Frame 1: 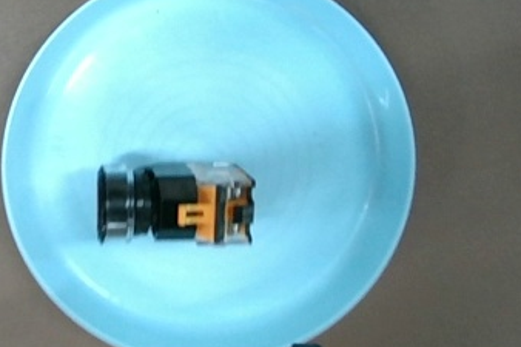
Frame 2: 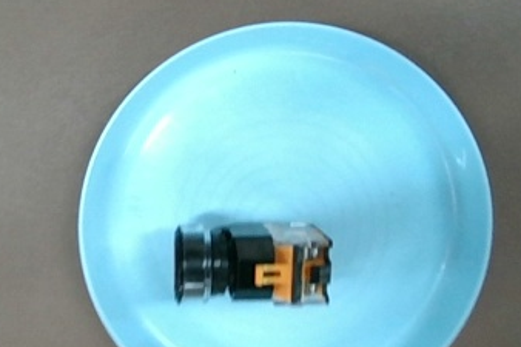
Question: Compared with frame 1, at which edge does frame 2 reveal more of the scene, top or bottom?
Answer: top

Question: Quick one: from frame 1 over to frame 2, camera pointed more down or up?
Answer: up

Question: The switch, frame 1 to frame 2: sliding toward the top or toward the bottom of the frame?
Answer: toward the bottom

